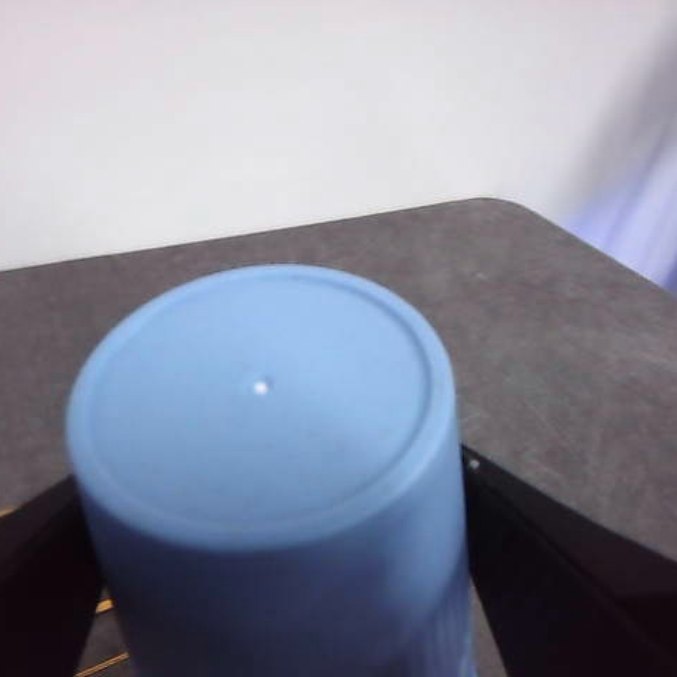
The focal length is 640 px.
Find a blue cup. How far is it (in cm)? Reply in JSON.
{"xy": [263, 426], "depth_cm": 8.8}
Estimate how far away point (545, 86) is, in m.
0.804
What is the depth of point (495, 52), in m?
0.743
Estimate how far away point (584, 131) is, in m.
0.881
